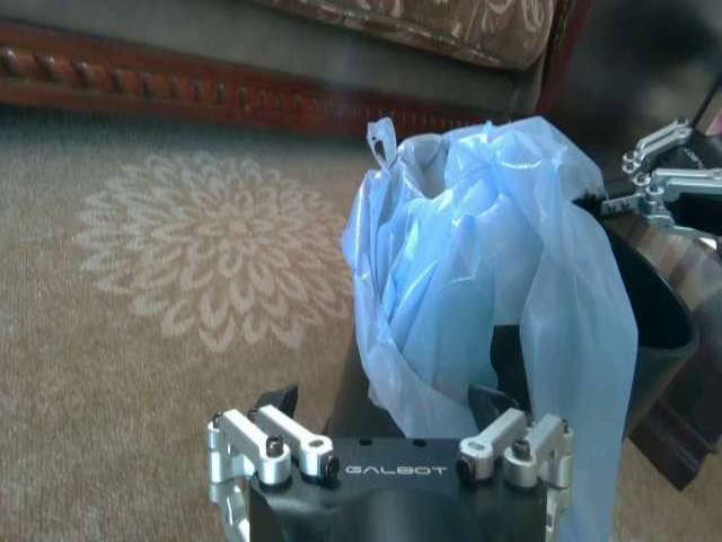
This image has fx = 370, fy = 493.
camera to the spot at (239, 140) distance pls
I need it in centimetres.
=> about 85.4 centimeters
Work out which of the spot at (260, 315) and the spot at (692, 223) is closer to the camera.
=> the spot at (692, 223)
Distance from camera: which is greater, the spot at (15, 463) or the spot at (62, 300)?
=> the spot at (62, 300)
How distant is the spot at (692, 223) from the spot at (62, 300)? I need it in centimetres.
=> about 63.2 centimeters
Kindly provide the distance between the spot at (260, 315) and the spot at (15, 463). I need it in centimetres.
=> about 26.4 centimeters
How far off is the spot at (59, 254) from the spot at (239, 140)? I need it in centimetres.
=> about 45.2 centimeters
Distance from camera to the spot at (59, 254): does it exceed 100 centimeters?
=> no
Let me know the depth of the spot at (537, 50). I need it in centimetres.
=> about 105.0 centimeters
